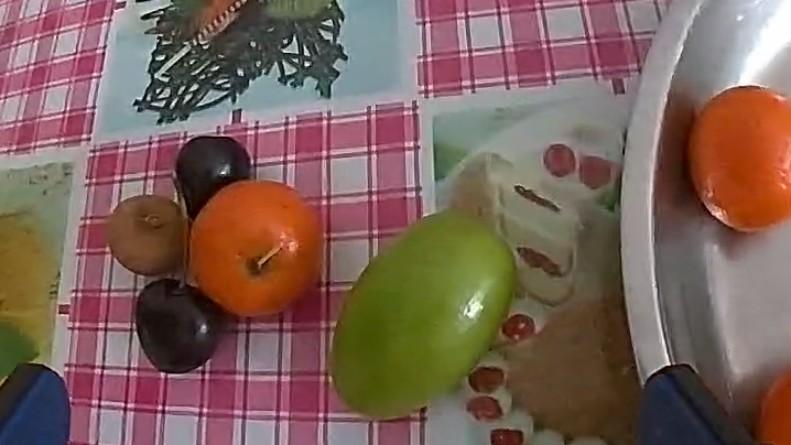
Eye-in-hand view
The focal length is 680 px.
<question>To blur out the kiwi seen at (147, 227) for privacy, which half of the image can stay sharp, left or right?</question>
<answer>right</answer>
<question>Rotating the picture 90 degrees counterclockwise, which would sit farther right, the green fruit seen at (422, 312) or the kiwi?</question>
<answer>the green fruit</answer>
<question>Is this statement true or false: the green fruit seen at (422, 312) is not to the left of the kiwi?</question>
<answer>true</answer>
